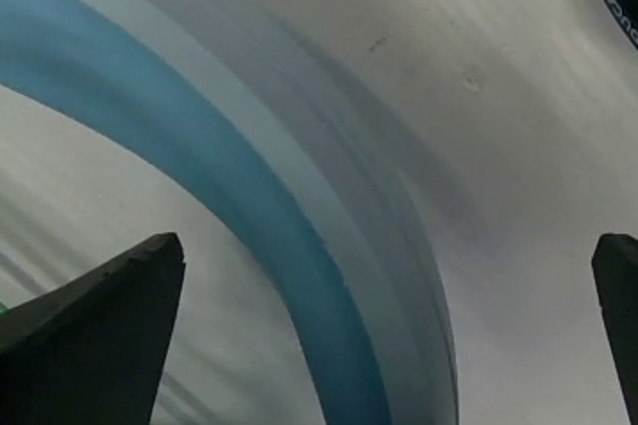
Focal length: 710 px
The distance separating the blue headband near 170,100 from the fingertips is 59 mm.
